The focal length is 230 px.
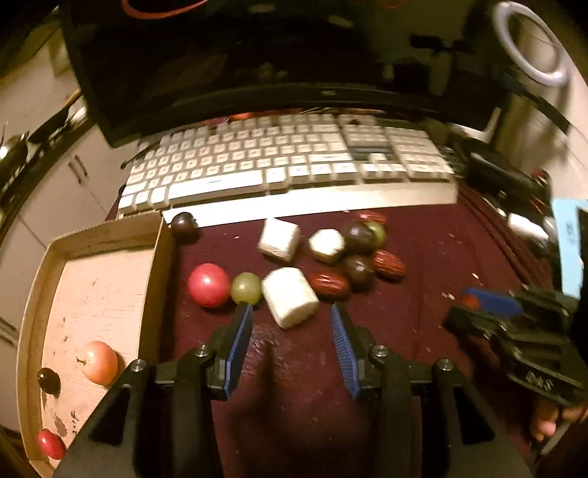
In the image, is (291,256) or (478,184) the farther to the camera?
(478,184)

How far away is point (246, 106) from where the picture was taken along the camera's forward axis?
26.4 centimetres

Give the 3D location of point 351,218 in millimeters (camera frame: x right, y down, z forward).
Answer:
(57, -28, 211)

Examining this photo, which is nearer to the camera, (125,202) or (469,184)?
(125,202)

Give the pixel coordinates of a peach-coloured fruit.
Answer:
(99, 362)

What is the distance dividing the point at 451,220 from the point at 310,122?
0.679 ft

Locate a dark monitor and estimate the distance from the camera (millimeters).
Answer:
(257,59), 207 millimeters

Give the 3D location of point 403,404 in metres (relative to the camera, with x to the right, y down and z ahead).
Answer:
(0.032, 0.044, 0.048)

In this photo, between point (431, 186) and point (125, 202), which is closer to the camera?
point (125, 202)

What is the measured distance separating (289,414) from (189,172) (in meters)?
0.245

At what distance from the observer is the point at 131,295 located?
0.162 metres

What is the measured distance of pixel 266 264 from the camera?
18.3 centimetres

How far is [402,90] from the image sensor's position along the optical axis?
0.820 feet

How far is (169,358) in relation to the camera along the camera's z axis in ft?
0.445

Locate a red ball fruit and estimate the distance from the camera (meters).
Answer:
(207, 285), 0.145 meters

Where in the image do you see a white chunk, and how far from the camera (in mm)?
(289,296), 138 mm

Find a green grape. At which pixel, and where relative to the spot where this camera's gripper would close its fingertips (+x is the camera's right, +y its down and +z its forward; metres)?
(246, 288), offset (-0.031, -0.008, 0.022)

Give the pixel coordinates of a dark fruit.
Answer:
(48, 381)

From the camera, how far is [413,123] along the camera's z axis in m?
0.283

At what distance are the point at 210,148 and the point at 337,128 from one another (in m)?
0.158

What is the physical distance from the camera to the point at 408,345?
0.137 metres

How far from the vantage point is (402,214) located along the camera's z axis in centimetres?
21.4

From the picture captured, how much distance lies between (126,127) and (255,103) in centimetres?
20.4
